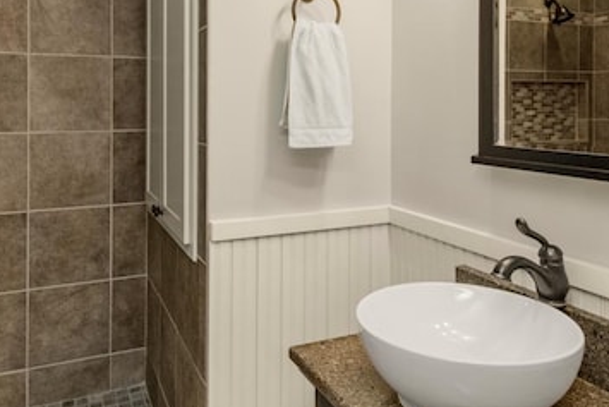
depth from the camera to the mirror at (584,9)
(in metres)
roughly 1.31m
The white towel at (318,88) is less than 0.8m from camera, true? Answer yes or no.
no
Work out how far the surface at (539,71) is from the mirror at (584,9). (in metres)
roughly 0.16m
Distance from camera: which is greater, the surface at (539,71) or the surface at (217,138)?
the surface at (217,138)
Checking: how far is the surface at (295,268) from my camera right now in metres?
roughly 1.76m
